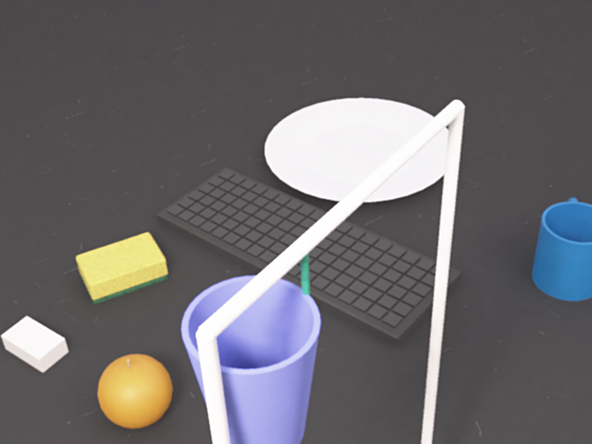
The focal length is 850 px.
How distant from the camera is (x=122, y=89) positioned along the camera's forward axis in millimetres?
1344

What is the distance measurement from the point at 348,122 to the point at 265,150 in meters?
0.144

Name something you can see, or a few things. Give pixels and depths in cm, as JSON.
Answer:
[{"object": "cup", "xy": [255, 345], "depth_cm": 44.5}, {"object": "plate", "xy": [353, 148], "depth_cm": 117.5}, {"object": "block", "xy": [34, 344], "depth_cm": 87.4}, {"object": "keyboard", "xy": [339, 264], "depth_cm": 96.4}]

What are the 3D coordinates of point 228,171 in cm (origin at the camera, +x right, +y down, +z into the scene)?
(-8.9, -6.7, 112.0)

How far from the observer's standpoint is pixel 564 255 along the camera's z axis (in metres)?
0.896

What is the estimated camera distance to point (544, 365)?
85.8 cm

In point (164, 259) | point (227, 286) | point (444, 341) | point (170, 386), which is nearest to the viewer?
point (227, 286)

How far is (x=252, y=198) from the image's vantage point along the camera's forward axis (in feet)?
3.510

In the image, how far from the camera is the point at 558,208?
937 mm

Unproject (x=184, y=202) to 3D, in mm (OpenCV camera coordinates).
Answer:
(-141, -25, 1069)

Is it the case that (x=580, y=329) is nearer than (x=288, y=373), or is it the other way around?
(x=288, y=373)

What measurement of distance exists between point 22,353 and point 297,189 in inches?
16.23

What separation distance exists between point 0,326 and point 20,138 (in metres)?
0.400

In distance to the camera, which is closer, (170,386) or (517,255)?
(170,386)

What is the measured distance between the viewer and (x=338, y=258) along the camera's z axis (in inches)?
38.28

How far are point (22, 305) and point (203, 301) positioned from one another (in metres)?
0.603

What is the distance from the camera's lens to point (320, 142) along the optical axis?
46.89 inches

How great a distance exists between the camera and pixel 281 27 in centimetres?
149.8
